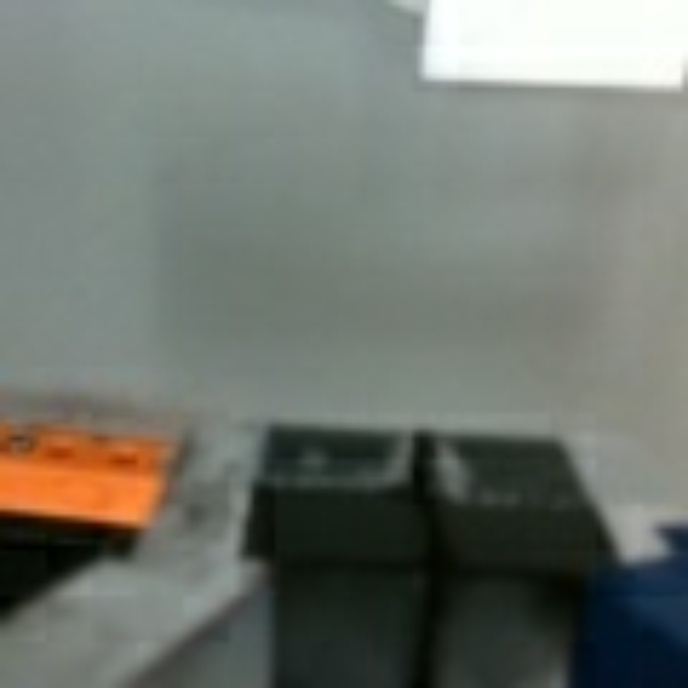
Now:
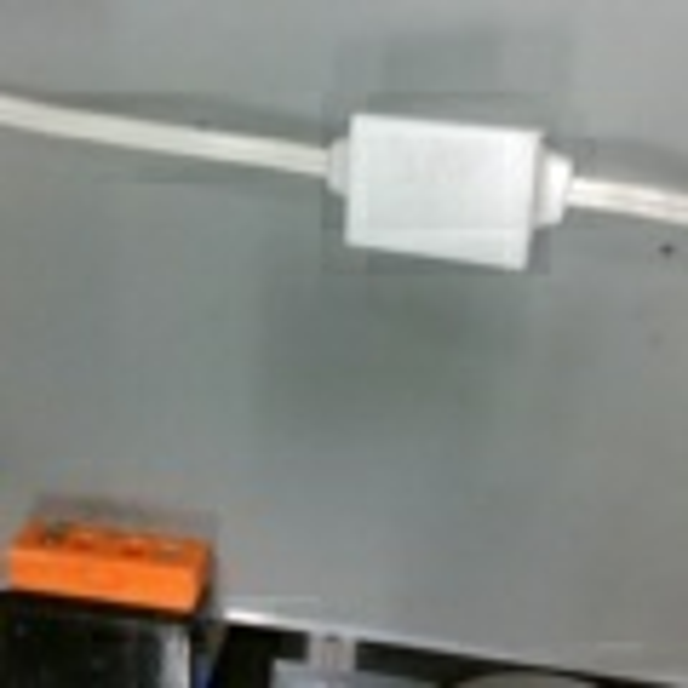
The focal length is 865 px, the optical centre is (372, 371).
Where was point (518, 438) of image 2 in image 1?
[626, 310]
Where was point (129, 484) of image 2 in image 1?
[113, 375]
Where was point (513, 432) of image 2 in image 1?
[618, 302]
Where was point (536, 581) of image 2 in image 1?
[634, 492]
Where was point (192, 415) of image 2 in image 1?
[191, 285]
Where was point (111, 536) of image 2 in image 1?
[95, 440]
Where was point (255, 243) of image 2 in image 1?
[270, 37]
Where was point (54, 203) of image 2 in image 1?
out of view
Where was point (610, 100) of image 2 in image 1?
out of view
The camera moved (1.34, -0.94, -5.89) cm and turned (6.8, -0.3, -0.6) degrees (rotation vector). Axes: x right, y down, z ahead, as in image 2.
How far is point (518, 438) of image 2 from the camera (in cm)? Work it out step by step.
In image 1: (626, 310)
Lens distortion: small
Corrected for the turn = (626, 310) rotated by (-6.8, 0.3, 0.6) degrees = (631, 415)
Disparity in x = 631 - 518 = 113 px
Pixels from centre = 631 - 372 = 259 px
Depth = (focal length × move right - pixels from centre × move ahead) / disparity = (865 × 1.34 - 259 × (-5.89)) / 113 = (1159.1 - (-1525.51)) / 113 = 2684.61 / 113 = 23.8 cm
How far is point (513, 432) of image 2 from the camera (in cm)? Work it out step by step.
In image 1: (618, 302)
Lens distortion: small
Corrected for the turn = (618, 302) rotated by (-6.8, 0.3, 0.6) degrees = (623, 407)
Disparity in x = 623 - 513 = 110 px
Pixels from centre = 623 - 372 = 251 px
Depth = (focal length × move right - pixels from centre × move ahead) / disparity = (865 × 1.34 - 251 × (-5.89)) / 110 = (1159.1 - (-1478.39)) / 110 = 2637.49 / 110 = 24.0 cm
